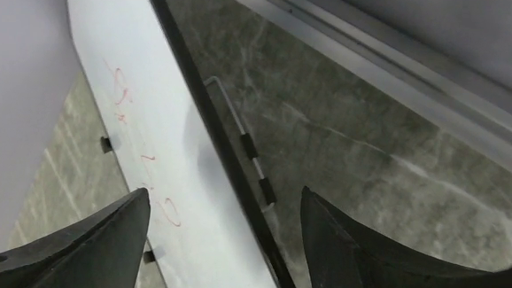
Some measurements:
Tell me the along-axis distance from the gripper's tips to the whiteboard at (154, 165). 3.0 inches
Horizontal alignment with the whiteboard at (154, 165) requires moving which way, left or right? left
